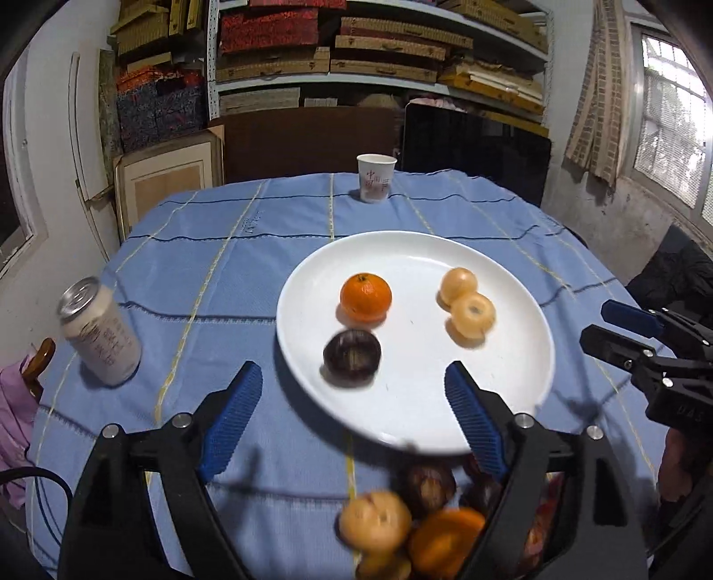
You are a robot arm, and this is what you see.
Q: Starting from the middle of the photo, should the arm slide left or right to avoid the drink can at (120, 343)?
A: right
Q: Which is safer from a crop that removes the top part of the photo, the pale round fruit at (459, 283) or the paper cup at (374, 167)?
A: the pale round fruit
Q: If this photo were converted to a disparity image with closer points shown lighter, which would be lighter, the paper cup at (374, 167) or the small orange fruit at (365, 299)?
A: the small orange fruit
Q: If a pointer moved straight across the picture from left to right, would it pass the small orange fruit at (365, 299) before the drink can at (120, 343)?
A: no
